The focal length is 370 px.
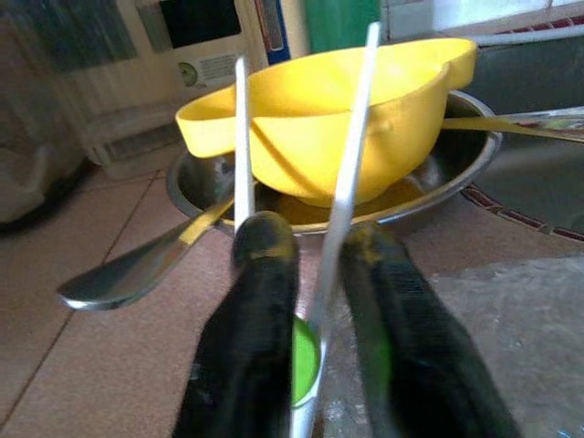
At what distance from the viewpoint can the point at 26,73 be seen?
0.744ft

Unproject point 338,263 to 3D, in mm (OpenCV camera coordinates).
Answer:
(12, 12, 101)

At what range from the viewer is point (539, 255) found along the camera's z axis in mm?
143

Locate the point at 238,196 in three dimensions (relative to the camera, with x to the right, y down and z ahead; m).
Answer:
(-0.022, -0.008, 0.142)

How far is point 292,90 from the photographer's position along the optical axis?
222 mm

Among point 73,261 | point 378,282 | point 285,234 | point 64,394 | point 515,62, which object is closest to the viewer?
point 378,282

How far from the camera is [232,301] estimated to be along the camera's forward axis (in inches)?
2.73

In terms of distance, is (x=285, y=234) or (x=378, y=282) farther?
(x=285, y=234)

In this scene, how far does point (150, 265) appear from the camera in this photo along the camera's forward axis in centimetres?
11.0

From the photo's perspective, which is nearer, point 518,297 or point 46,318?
point 518,297

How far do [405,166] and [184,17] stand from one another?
21.8 cm

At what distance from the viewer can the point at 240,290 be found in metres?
0.071

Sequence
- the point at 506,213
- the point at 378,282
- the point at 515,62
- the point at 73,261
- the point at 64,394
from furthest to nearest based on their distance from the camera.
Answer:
the point at 515,62 → the point at 73,261 → the point at 506,213 → the point at 64,394 → the point at 378,282

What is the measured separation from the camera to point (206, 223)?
145 mm

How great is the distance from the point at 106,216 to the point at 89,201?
3.3 cm

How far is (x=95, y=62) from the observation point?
24.2 cm

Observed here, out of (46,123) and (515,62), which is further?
(515,62)

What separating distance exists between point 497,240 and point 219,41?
0.248 meters

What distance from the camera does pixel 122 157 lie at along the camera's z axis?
0.270m

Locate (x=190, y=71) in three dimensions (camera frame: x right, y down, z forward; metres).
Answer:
(-0.087, -0.121, 0.304)

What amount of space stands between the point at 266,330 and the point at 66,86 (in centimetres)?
25.4

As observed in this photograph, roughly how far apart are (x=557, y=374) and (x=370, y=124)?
0.316 ft

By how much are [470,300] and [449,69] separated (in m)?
0.103
